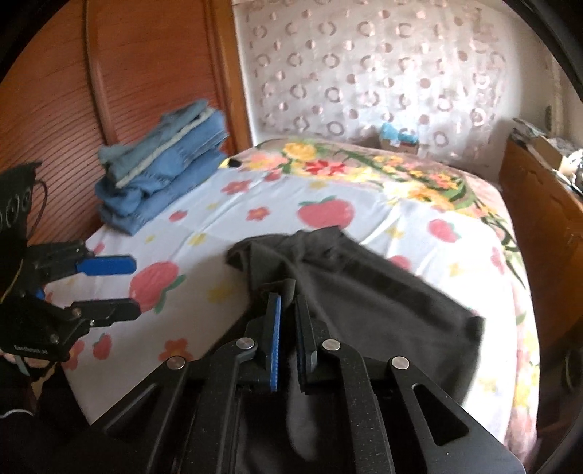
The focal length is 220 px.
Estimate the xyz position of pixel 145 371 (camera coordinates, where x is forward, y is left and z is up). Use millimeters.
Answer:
(153, 129, -121)

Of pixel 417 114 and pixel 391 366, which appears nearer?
pixel 391 366

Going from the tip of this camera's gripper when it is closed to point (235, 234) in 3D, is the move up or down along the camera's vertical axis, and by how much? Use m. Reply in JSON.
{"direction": "up", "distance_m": 0.047}

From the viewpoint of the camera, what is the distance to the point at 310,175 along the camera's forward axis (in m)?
1.00

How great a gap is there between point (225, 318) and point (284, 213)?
17.1cm

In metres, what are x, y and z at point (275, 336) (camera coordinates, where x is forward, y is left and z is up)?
(0.082, 0.004, -0.037)

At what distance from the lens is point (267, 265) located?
0.19 metres

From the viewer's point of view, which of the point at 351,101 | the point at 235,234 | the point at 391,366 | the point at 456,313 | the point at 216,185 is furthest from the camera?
the point at 351,101

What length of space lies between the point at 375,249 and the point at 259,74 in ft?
7.22

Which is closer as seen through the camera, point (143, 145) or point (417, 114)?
point (143, 145)

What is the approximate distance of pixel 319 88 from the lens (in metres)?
1.61

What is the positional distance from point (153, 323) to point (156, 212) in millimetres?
226

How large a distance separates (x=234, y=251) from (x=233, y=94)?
2.11 meters

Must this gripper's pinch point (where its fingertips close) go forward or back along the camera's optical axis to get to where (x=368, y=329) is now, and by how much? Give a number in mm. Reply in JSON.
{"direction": "forward", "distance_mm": 41}

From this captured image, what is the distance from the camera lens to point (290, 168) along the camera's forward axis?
1.08 m

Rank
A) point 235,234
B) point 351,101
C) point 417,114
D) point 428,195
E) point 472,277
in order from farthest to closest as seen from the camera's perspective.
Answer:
point 351,101, point 417,114, point 428,195, point 235,234, point 472,277

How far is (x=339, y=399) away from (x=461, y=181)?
50.63 inches

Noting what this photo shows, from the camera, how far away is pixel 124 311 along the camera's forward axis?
12.1cm

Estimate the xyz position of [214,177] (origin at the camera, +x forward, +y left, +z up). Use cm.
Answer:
(44.0, 14.9, 13.5)

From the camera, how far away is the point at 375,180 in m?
0.93

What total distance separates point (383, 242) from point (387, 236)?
0.045 feet

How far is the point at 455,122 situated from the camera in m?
1.20

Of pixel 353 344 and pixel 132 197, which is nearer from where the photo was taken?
pixel 353 344

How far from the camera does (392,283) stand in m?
0.20

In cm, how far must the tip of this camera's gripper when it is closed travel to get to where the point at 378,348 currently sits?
9.3

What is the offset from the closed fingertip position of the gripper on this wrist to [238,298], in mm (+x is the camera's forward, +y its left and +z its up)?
(85, 47, -20)

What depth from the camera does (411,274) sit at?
205 millimetres
